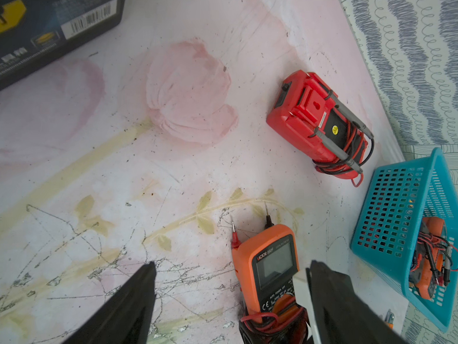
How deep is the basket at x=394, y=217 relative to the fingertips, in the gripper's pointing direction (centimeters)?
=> roughly 22.4 centimeters
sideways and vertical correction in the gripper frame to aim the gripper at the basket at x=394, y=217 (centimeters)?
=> right 30.2 centimeters, then down 16.4 centimeters
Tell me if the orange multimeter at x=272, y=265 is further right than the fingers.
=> yes
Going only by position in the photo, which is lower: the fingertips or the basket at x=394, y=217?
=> the fingertips
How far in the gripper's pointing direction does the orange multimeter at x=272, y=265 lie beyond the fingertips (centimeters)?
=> roughly 9.7 centimeters
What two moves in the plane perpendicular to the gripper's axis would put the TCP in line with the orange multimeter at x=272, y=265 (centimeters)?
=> right 4.6 centimeters, then down 12.2 centimeters
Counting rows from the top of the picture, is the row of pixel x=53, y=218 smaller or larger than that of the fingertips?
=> smaller
